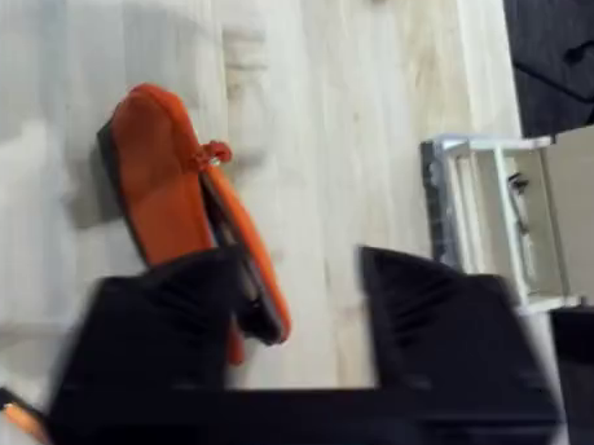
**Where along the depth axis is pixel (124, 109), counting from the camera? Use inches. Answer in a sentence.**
In this image, the depth of pixel (124, 109) is roughly 14.3 inches.

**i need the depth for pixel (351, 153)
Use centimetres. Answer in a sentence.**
The depth of pixel (351, 153) is 50.8 centimetres.

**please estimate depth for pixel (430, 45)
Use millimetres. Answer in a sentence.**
Relative to the camera, pixel (430, 45) sits at a depth of 578 millimetres.

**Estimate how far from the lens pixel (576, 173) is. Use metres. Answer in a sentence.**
Pixel (576, 173) lies at roughly 0.492 metres from the camera.

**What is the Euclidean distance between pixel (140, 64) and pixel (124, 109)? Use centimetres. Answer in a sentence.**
The 3D distance between pixel (140, 64) and pixel (124, 109) comes to 8.0 centimetres.

